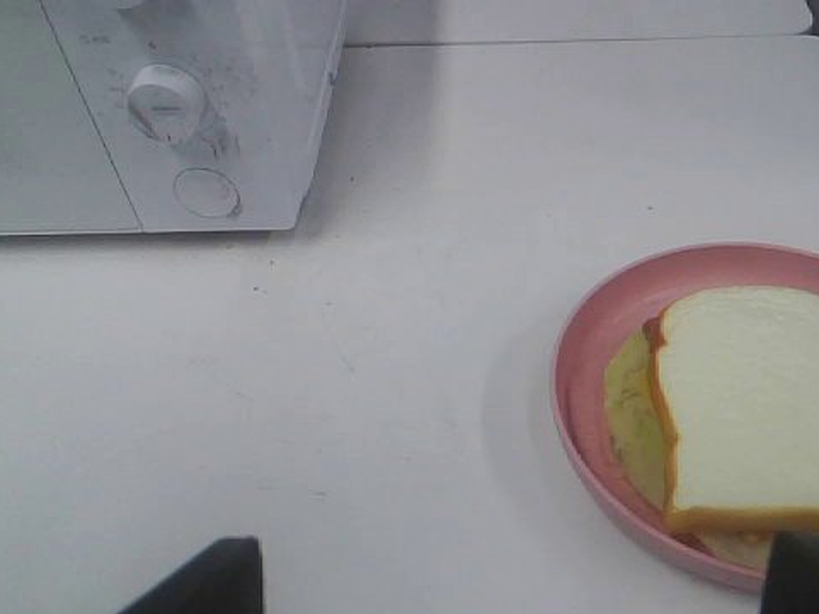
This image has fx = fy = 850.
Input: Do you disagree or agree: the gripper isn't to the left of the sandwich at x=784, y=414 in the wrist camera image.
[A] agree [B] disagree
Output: [B] disagree
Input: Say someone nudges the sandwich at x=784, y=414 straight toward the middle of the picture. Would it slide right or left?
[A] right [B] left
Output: [B] left
